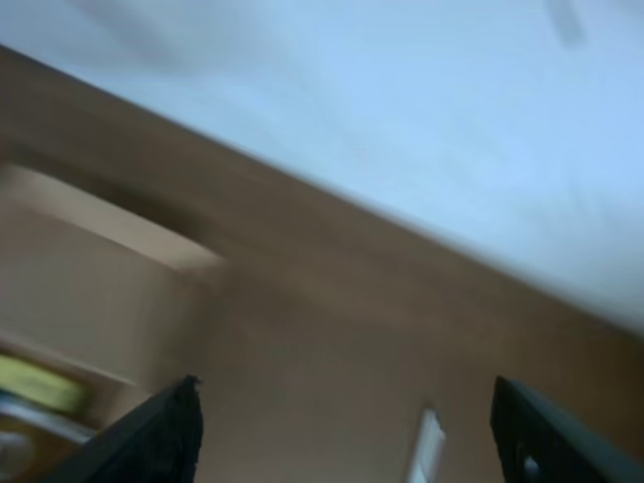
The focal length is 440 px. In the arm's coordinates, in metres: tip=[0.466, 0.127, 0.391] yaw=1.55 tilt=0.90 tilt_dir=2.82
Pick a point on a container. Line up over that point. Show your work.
Container: at (46, 309)
Where the gripper would land: (216, 424)
Gap right in the image ≈ -0.151 m
Gap up in the image ≈ 0.083 m
Image right, in the arm's axes = (cos(yaw), sin(yaw)) = (cos(1.55), sin(1.55)) = (0.021, 1.000)
Image up, in the arm's axes = (-sin(yaw), cos(yaw)) = (-1.000, 0.021)
Move = gap right × image right + gap up × image up = -0.151 × (0.021, 1.000) + 0.083 × (-1.000, 0.021) = (-0.086, -0.149) m
Target = tip + move = (0.466, 0.127) + (-0.086, -0.149) = (0.380, -0.022) m
Length of the move = √((-0.086)² + (-0.149)²) = 0.172 m
Lined up before moving (within 0.02 m)? 0.172 ≥ 0.02, so no
